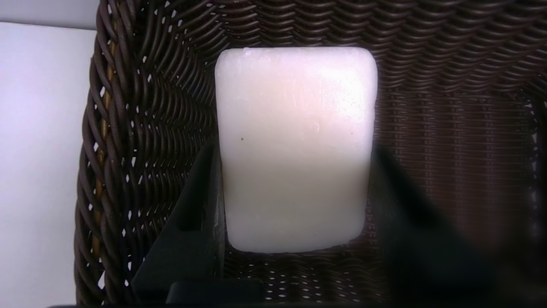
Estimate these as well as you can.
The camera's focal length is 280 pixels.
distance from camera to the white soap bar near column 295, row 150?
roughly 11.2 cm

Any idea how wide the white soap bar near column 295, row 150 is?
roughly 6.3 cm

